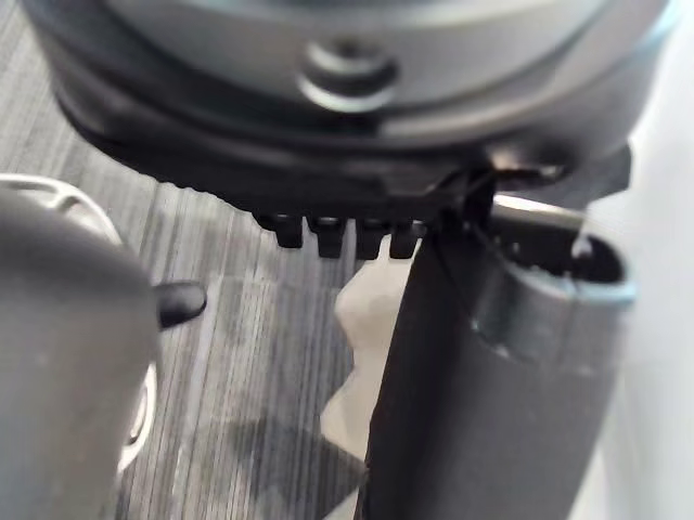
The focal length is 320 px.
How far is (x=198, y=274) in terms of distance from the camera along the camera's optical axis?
572mm

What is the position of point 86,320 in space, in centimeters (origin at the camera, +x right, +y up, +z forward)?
(-10.5, -1.6, 12.2)

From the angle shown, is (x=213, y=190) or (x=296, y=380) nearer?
(x=213, y=190)

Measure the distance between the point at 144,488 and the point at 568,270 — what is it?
678 millimetres

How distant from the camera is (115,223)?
1.777 ft

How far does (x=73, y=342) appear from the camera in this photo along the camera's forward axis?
11.4cm

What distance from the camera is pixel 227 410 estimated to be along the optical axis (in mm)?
558

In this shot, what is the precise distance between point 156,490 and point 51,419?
55.0cm

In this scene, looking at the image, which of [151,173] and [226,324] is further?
[226,324]

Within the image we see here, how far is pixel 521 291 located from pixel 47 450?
14.6cm

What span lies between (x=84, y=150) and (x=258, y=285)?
0.366 m

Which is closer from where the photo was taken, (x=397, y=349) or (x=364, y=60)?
(x=364, y=60)

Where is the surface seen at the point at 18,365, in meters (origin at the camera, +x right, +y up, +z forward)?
(-0.103, -0.026, 0.095)

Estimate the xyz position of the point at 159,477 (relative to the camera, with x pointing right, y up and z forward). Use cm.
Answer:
(-32.3, -32.0, 51.6)

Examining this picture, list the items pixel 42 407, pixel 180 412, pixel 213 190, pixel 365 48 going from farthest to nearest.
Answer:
pixel 180 412, pixel 42 407, pixel 213 190, pixel 365 48

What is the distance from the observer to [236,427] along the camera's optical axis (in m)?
0.560

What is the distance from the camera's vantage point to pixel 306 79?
46mm

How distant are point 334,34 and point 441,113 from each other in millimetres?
18

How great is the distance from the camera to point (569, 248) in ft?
0.176

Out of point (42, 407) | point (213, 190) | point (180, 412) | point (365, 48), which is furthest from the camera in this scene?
point (180, 412)

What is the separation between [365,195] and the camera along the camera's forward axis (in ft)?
0.201

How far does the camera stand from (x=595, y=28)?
4.3 cm

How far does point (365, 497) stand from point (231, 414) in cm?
56.5
